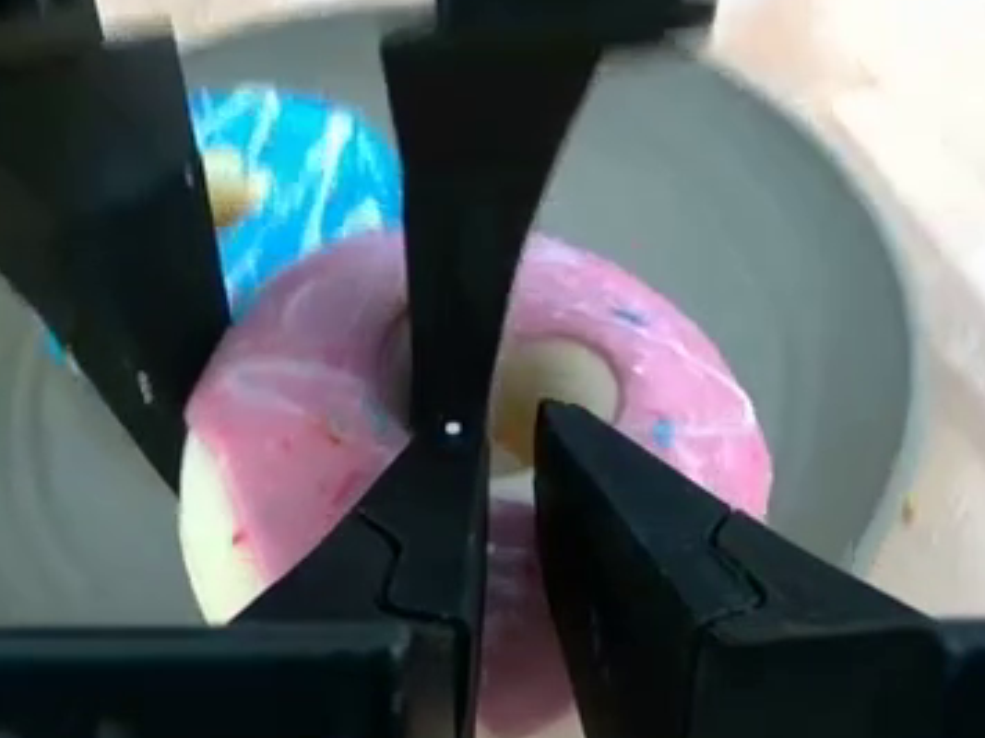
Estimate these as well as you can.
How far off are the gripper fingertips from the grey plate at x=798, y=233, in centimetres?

11.3 centimetres

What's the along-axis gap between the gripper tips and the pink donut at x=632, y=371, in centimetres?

1.4 centimetres

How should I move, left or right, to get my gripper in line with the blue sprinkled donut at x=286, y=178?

left

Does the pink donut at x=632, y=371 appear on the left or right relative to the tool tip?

right

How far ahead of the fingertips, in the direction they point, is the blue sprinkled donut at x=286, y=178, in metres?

0.093 metres

